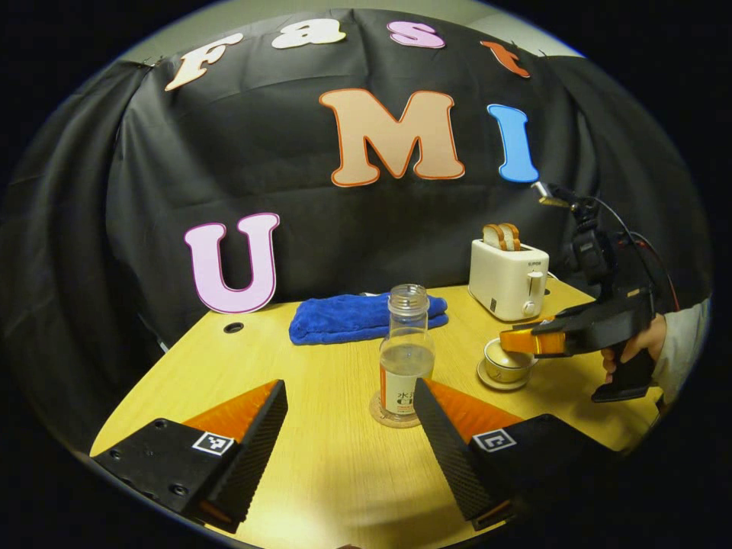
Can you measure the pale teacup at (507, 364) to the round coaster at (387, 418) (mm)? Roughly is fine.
172
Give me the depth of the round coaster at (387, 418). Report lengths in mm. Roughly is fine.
246
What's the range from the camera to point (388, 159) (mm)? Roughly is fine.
524
